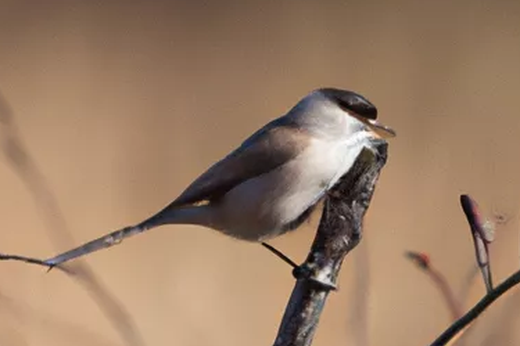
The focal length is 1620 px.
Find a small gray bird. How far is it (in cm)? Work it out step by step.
Location: (271, 175)
Edges: (52, 266), (376, 116)
Span in pixels = √((376 - 52)² + (266 - 116)²) = 357 px
Physical span ≈ 11.8 cm
Depth = focal length · physical span / span in pixels = 1620 · 11.8 / 357 = 53.5 cm
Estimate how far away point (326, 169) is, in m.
0.513
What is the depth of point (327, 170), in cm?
51.2
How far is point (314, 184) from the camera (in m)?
0.514
